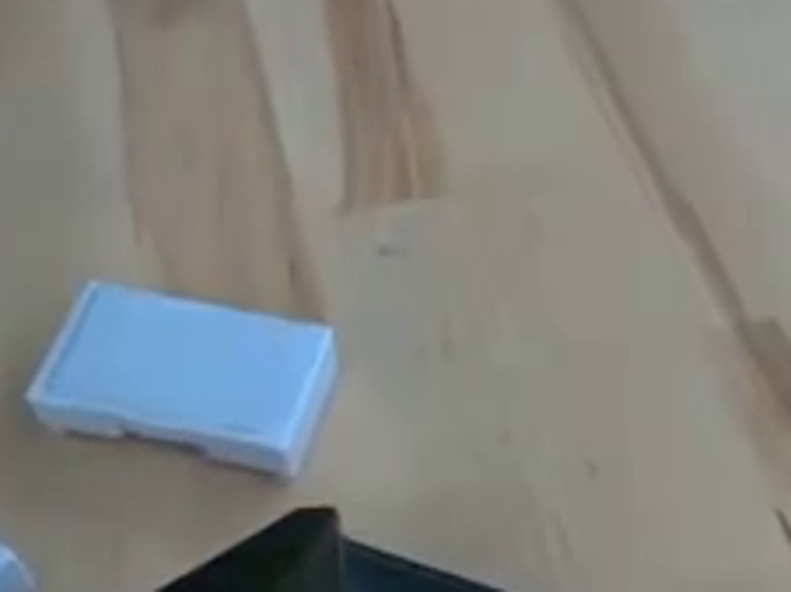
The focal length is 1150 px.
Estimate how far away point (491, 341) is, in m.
0.288
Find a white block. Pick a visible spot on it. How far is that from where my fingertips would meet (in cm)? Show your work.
Where the fingertips would meet: at (679, 569), depth ≈ 10.9 cm
White block: at (173, 369), depth ≈ 26.0 cm
Ahead = object depth - fingertip depth = 26.0 - 10.9 = 15.1 cm
Right of the fingertips ≈ -10.1 cm
Down from the fingertips ≈ -2.0 cm
Straight-line distance = sqrt(ahead^2 + right^2 + down^2) = sqrt(15.1^2 + (-10.1)^2 + (-2.0)^2) = 18.3 cm
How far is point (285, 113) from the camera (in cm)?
33.1
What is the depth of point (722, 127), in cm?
33.5
